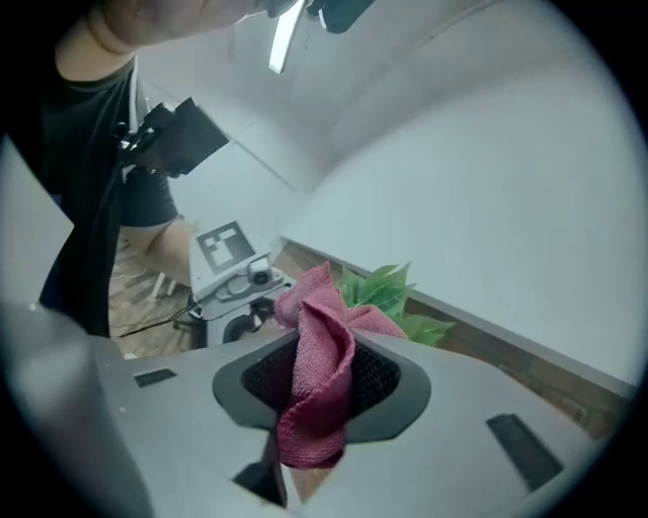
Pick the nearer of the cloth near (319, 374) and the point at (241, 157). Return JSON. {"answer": "cloth near (319, 374)"}
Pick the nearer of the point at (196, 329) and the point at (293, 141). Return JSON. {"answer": "point at (196, 329)"}
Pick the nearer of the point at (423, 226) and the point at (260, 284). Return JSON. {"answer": "point at (260, 284)"}
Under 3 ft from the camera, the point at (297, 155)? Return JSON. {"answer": false}
